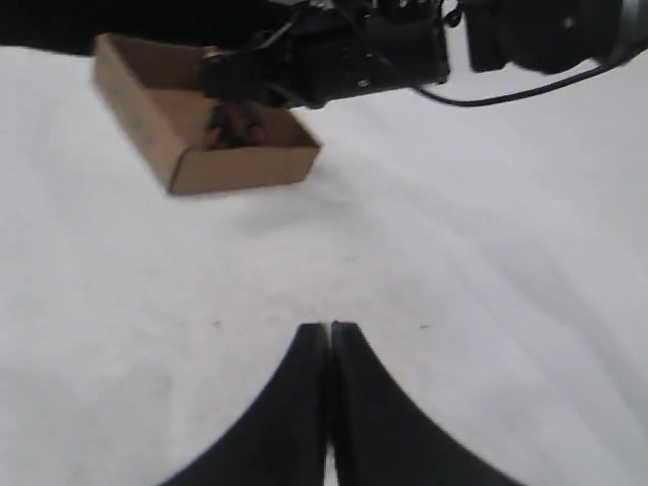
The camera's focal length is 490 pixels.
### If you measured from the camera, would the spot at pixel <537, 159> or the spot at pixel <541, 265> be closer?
the spot at pixel <541, 265>

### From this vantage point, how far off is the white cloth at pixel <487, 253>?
approximately 48.7 cm

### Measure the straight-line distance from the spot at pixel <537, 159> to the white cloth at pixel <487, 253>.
approximately 25.4 cm

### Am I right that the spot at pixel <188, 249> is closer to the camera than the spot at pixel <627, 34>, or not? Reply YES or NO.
NO

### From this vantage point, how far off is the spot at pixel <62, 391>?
approximately 26.0 cm

